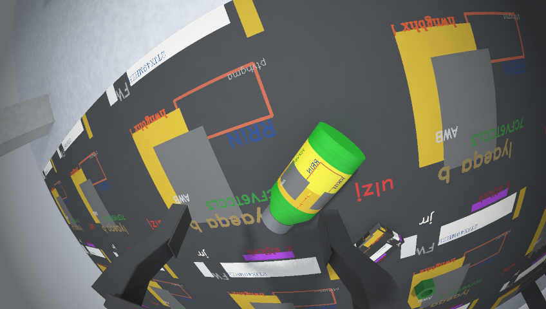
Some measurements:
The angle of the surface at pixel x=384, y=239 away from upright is 90 degrees.
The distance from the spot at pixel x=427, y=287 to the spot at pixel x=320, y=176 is 26.9 cm.
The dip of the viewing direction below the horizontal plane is 65 degrees.
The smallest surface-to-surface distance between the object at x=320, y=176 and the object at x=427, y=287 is 23.3 cm.
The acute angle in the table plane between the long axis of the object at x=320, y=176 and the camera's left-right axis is 59 degrees.
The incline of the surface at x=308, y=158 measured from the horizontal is 46 degrees.
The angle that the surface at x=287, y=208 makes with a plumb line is 76 degrees.
